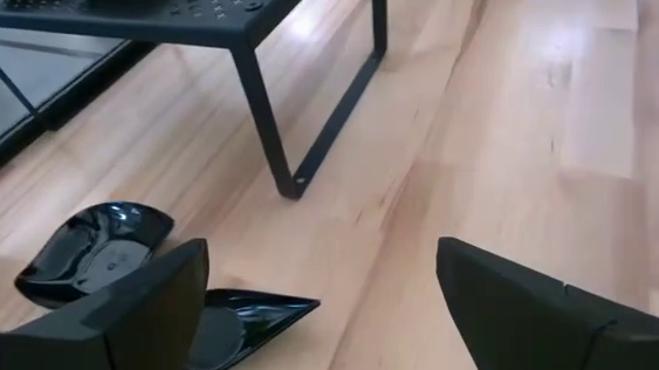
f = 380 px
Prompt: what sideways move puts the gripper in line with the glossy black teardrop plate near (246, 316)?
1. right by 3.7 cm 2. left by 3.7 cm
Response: 2

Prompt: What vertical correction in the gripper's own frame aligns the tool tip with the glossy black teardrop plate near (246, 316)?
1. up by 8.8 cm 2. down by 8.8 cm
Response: 2

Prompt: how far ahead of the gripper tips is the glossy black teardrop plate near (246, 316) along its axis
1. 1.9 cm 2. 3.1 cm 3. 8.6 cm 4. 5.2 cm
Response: 3

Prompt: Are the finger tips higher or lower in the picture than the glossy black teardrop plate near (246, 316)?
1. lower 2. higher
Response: 2

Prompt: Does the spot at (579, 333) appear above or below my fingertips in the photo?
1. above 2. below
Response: 2

